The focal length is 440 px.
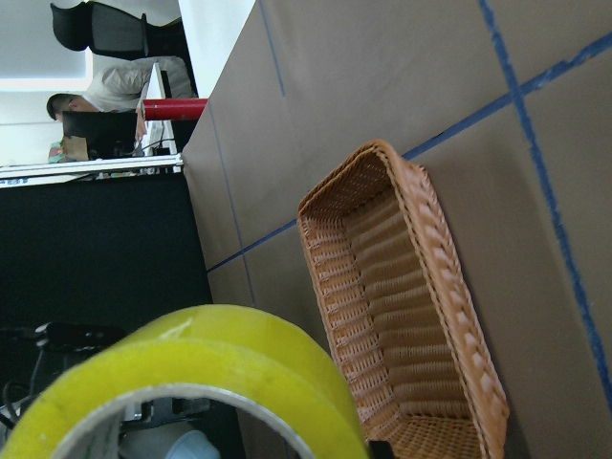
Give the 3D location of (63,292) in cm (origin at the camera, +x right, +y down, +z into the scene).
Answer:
(-71.3, 18.8, 129.3)

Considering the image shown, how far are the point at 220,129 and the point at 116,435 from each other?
1.012 m

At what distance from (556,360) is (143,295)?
1237 mm

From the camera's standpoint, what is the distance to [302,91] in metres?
0.704

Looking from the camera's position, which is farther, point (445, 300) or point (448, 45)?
point (448, 45)

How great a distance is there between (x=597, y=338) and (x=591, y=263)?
0.060 meters

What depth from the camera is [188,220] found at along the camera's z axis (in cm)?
147.8

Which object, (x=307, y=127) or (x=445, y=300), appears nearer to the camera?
(x=445, y=300)

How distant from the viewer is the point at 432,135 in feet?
1.533

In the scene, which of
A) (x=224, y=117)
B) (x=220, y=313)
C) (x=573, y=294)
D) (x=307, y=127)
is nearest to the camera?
(x=220, y=313)

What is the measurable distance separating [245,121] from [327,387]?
87.3 centimetres

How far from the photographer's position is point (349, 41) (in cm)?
57.3

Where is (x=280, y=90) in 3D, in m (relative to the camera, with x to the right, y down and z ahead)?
(-0.046, -0.241, 0.773)

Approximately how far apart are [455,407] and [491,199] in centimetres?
23.9

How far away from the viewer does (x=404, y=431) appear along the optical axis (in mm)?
552

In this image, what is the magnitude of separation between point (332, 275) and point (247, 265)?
19.26 inches

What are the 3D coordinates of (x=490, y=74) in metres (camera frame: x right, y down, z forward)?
(0.163, -0.138, 0.395)

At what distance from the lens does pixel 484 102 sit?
0.404 meters

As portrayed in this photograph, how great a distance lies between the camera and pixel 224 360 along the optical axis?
115 mm

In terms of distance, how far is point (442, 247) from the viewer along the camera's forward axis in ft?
1.486

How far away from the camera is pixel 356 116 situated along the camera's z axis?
586mm

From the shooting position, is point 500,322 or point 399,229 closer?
point 500,322

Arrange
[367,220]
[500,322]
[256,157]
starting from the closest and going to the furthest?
[500,322], [367,220], [256,157]
